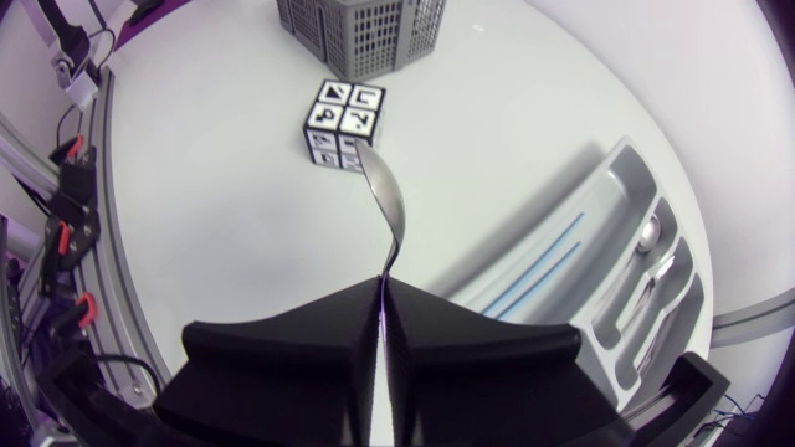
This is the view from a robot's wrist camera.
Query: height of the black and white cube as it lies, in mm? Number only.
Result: 60
